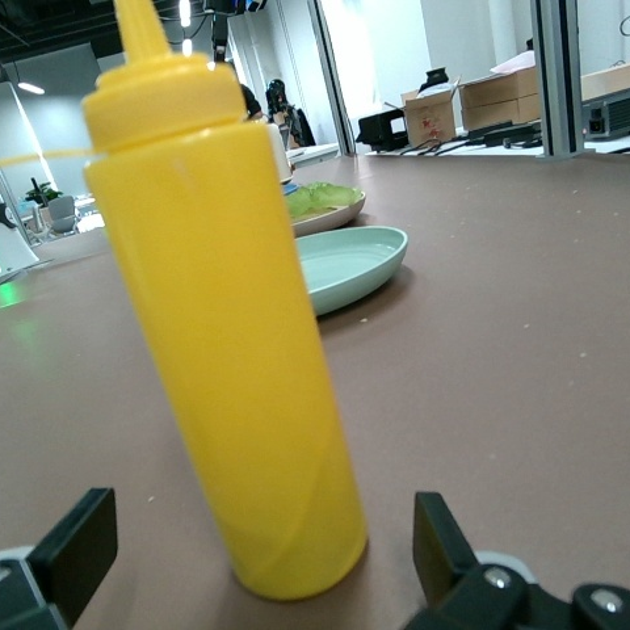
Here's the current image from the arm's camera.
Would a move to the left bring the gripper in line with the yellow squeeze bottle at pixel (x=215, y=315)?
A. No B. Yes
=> B.
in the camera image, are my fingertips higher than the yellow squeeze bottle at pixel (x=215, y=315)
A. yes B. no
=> B.
